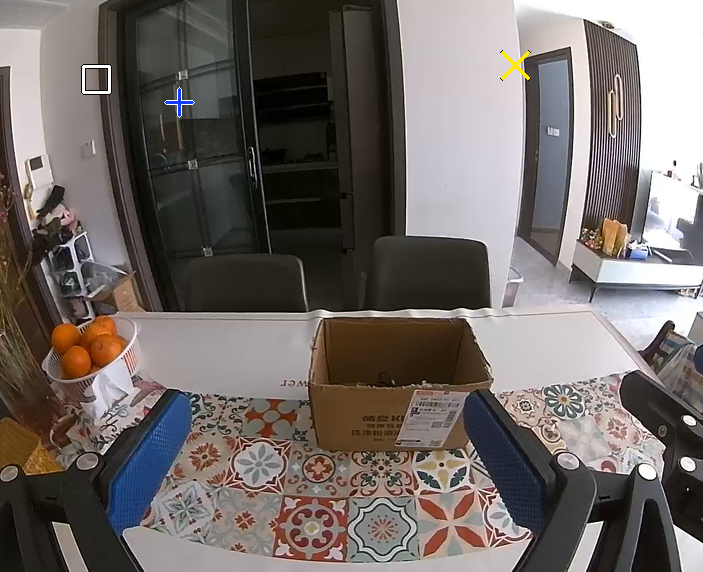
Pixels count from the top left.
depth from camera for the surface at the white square 3.8 ft
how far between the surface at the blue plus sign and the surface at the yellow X 5.7 ft
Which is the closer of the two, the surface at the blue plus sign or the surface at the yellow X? the surface at the yellow X
